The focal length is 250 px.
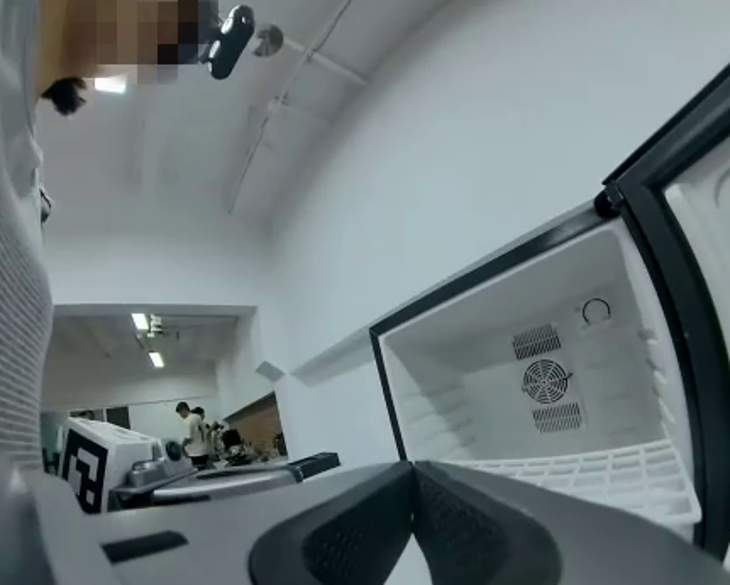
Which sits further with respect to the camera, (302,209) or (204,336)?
(204,336)

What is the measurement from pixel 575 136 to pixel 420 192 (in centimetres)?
67.2

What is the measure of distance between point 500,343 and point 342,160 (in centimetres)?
170.9

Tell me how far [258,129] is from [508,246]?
7.108 feet

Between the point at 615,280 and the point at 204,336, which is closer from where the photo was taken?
the point at 615,280

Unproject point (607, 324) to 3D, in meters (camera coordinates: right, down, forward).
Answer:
(0.387, 0.037, 0.301)

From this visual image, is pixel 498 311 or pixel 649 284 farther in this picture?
pixel 498 311

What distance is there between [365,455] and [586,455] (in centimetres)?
156.0

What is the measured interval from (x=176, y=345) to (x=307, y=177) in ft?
14.48

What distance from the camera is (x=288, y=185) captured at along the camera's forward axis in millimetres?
2548

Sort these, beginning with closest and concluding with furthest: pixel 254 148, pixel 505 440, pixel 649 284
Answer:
pixel 649 284, pixel 505 440, pixel 254 148

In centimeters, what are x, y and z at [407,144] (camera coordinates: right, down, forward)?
(19.4, -76.9, 126.2)

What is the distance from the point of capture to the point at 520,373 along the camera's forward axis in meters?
0.41

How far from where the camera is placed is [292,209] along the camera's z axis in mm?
2397

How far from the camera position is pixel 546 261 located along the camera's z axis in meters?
0.24

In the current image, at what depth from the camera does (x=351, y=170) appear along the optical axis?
5.425 ft

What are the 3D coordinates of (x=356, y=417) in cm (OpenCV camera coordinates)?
(-7.6, 81.3, 155.8)

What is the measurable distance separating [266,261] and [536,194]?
2491 millimetres

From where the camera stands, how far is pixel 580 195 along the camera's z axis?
0.63 metres

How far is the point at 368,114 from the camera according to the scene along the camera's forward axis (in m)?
1.58

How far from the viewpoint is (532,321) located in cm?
40.9

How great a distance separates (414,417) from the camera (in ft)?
1.29

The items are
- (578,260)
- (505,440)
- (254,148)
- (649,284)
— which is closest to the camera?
(649,284)
